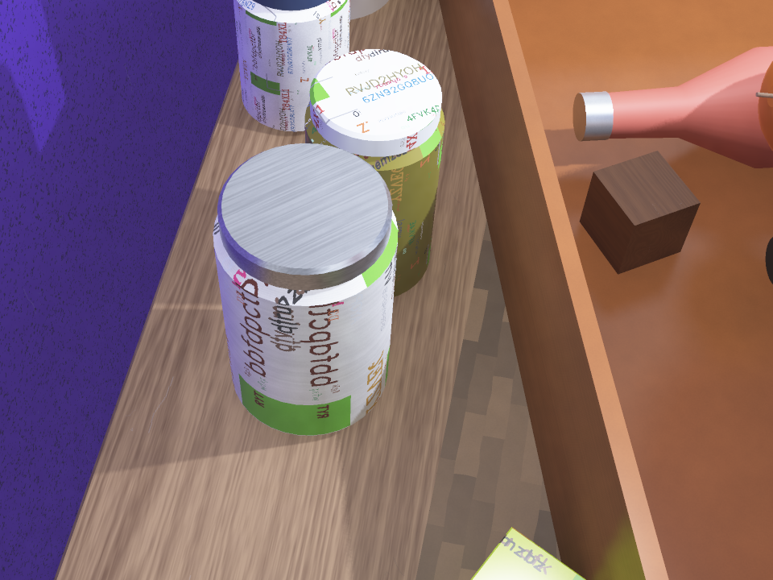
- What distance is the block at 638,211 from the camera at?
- 24.4 inches
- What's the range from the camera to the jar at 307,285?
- 18.6 inches
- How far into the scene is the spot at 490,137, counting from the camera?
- 25.5 inches
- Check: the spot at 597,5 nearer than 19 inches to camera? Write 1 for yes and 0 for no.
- 0
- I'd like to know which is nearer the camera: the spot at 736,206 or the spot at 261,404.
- the spot at 261,404
